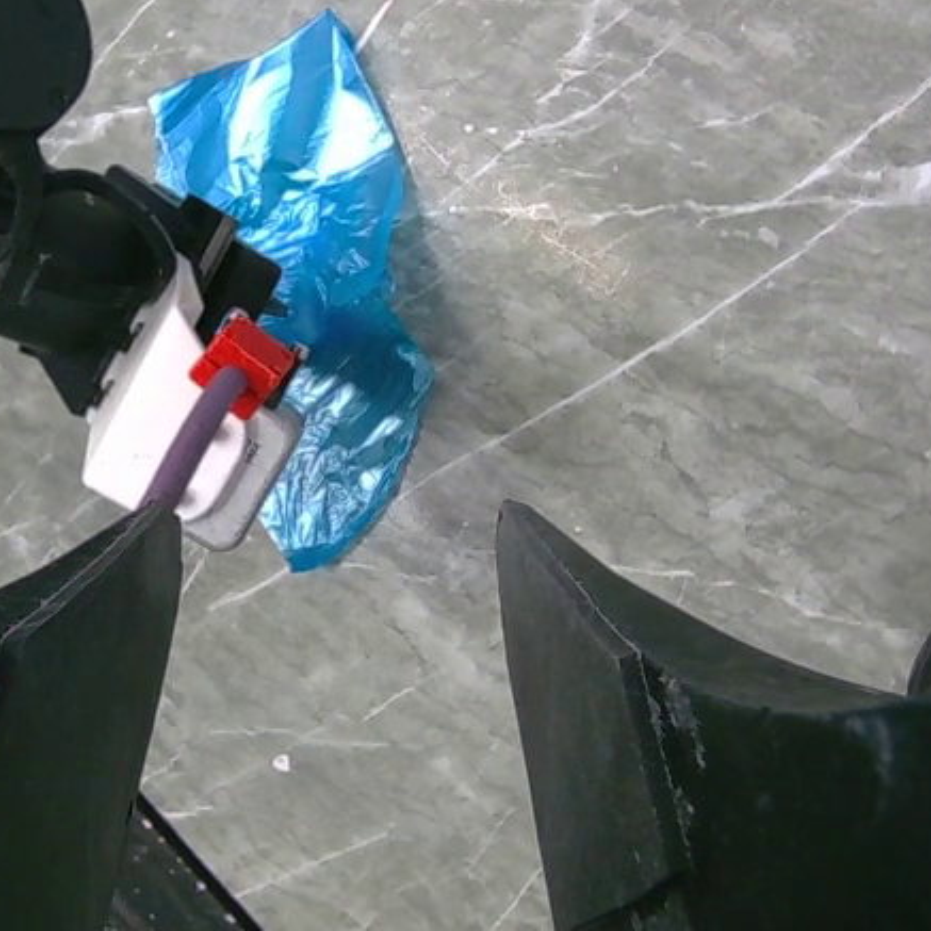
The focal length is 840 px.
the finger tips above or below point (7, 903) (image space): above
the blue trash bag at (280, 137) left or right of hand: left
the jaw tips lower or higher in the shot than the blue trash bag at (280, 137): lower
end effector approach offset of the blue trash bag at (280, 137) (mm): 266
